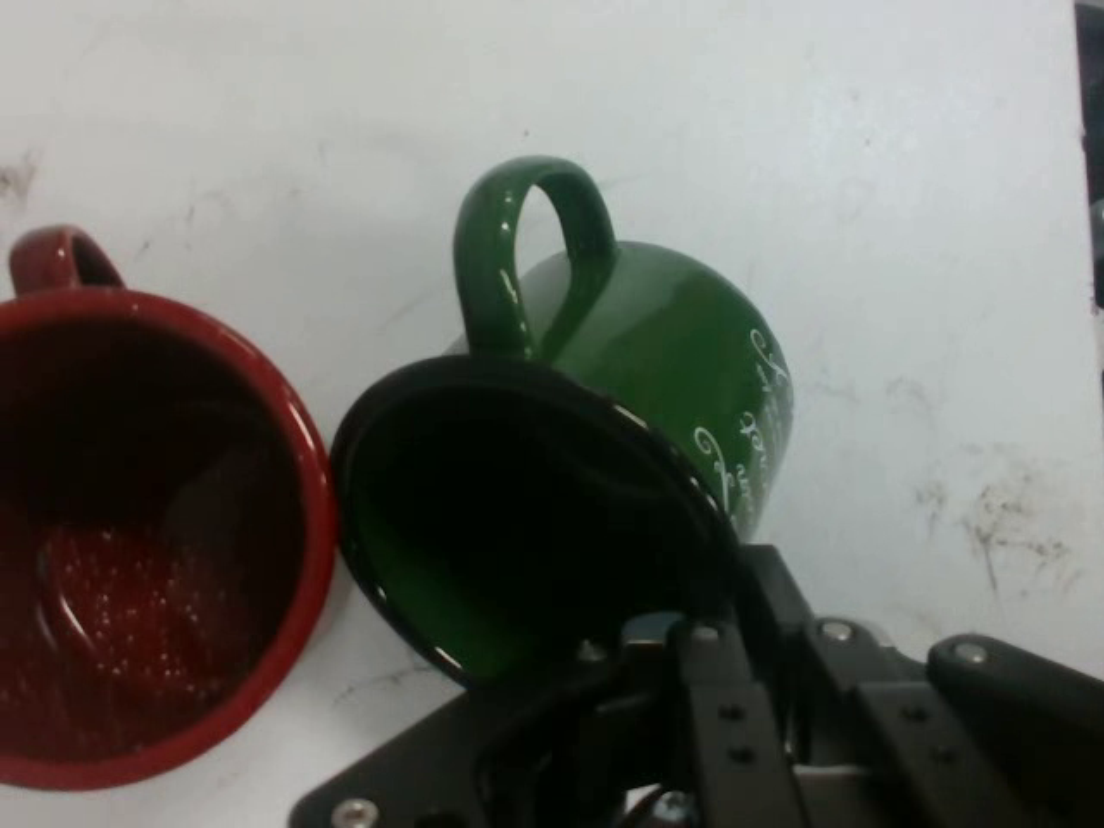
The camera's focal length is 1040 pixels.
Prompt: What is the longest dimension of the green mug seen at (549, 482)? Use cm.
Response: Best guess, 9.8 cm.

Prompt: How wide is the green mug seen at (549, 482) from the gripper's point of view? Use cm.
Response: I'd say 5.9 cm.

Prompt: Quick one: depth of the green mug seen at (549, 482)? Use cm.
Response: Roughly 22.8 cm.

